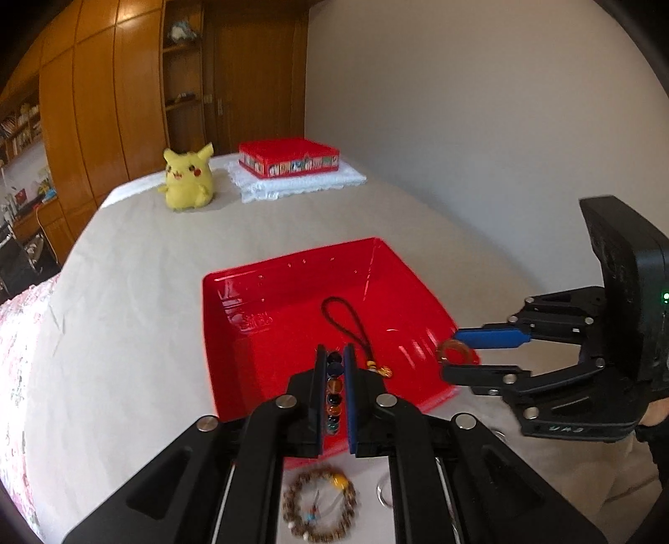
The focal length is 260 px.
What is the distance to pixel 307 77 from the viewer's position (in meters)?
1.93

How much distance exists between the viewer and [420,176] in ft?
4.14

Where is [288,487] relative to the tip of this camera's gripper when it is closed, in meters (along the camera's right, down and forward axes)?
(-0.042, 0.152, 0.049)

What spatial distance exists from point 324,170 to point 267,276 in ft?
1.62

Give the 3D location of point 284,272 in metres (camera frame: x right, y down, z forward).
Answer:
(-0.066, -0.016, 0.336)

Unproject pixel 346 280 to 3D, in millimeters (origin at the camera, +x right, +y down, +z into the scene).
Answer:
(19, -6, 386)

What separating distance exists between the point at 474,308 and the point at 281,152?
2.004 feet

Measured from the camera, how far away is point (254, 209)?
1.798 feet

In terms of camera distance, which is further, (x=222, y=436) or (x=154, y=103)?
(x=154, y=103)

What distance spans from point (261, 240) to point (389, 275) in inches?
9.76

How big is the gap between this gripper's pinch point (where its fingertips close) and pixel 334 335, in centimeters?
19.0

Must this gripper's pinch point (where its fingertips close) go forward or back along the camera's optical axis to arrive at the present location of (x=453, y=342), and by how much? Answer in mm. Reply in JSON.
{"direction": "forward", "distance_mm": 38}

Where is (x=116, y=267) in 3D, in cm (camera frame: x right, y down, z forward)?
(-44.1, -3.4, 37.7)

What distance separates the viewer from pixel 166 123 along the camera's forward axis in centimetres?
129.2

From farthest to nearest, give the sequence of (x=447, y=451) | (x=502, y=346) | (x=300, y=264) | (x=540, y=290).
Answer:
(x=540, y=290)
(x=300, y=264)
(x=502, y=346)
(x=447, y=451)

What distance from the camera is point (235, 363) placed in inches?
10.89

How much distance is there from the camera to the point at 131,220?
1.675 ft

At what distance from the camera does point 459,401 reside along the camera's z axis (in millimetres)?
254

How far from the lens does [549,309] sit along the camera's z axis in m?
0.14

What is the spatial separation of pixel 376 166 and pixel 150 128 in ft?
5.53

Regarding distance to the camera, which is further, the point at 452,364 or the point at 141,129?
the point at 141,129

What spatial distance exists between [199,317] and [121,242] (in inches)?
14.04

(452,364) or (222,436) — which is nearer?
(222,436)

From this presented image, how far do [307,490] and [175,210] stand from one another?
2.122 ft

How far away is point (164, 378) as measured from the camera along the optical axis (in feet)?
0.80

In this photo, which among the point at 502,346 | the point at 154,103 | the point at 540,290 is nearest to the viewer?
the point at 502,346

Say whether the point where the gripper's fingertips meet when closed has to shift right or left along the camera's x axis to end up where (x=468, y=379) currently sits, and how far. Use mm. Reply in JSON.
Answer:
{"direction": "right", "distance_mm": 85}
